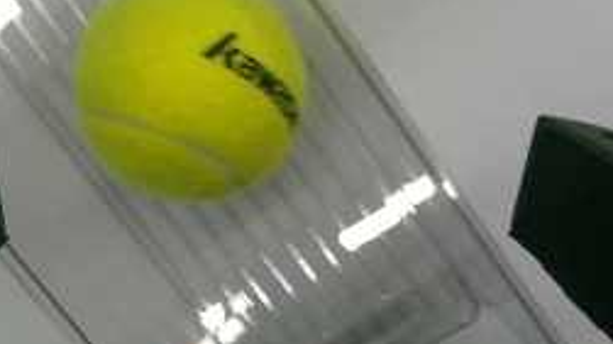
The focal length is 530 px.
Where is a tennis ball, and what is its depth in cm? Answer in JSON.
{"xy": [189, 59], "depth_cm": 12.2}
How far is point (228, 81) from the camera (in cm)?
12.3
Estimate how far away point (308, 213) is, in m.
0.20
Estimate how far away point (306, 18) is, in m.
0.19
